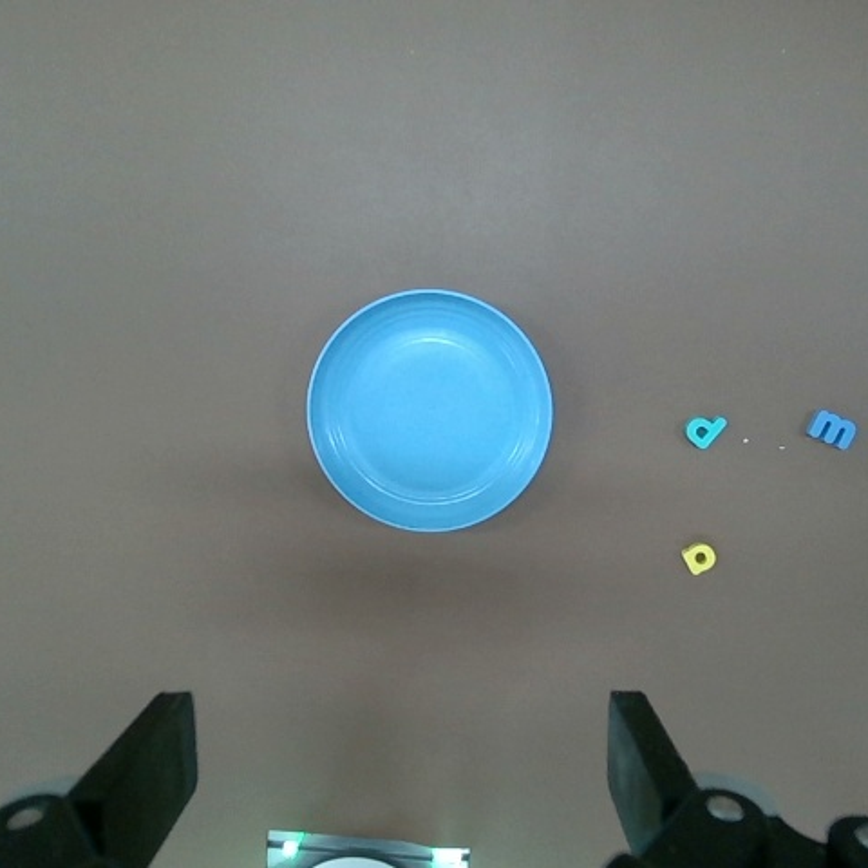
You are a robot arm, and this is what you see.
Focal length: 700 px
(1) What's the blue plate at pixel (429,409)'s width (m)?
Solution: About 0.198m.
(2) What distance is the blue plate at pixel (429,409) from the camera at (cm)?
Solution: I'd estimate 58.2cm.
